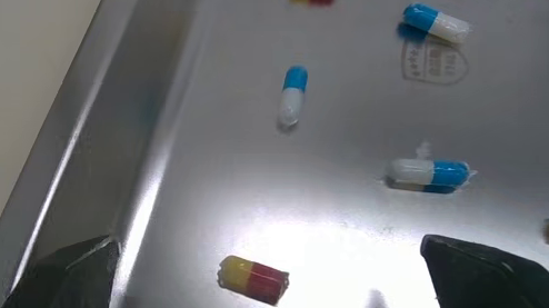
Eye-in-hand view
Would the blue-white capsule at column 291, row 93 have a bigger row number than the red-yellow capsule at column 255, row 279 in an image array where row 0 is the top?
No.
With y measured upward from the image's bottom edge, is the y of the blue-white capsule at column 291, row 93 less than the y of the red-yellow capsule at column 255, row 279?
No.
